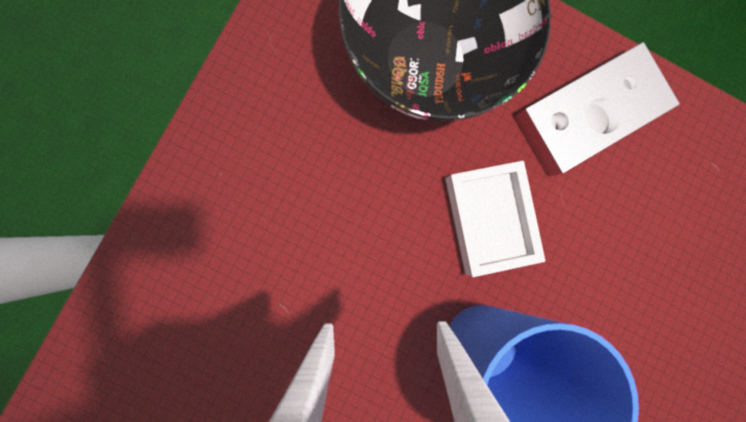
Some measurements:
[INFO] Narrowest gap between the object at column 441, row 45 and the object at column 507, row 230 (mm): 45
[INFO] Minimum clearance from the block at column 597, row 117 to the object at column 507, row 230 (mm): 22
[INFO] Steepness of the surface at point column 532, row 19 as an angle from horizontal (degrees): 74
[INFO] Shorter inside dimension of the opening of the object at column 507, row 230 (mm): 47
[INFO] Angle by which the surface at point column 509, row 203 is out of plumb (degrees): 90
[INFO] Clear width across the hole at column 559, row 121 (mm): 16
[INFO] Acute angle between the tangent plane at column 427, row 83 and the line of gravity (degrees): 90
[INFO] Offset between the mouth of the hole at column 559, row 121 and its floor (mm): 18
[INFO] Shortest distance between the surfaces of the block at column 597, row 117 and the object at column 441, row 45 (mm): 34
